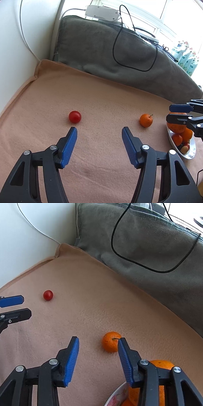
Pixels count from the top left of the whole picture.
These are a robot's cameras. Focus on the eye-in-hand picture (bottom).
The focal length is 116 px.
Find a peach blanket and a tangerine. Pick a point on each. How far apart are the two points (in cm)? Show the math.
Peach blanket: pixel (134, 308), depth ≈ 25.2 cm
Tangerine: pixel (111, 344), depth ≈ 18.4 cm
Offset in the image plane ≈ 8.5 cm
Depth offset = 25.2 − 18.4 = 6.8 cm
Total distance = √(offset in the image plane² + depth offset²) = √(8.5² + 6.8²) = 10.9 cm
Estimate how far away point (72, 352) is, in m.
0.09
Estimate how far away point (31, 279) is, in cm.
30.5
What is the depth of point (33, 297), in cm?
26.6
